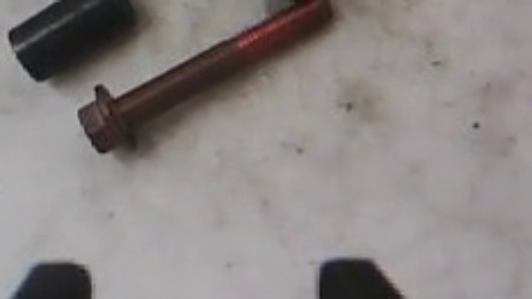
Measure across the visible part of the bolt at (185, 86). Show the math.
Actual size ≈ 7.1 cm
Edge pixels: (85, 129), (323, 29)
Size in the image = √((323 - 85)² + (129 - 29)²) = 258 px
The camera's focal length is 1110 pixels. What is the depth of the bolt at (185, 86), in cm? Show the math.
Depth = focal length × actual size / size in the image = 1110 × 7.1 / 258 = 30.5 cm
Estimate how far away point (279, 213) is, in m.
0.294
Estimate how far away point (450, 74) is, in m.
0.293
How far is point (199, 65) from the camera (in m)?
0.302
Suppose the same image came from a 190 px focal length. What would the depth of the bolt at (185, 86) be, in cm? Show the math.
Depth = focal length × actual size / size in the image = 190 × 7.1 / 258 = 5.2 cm
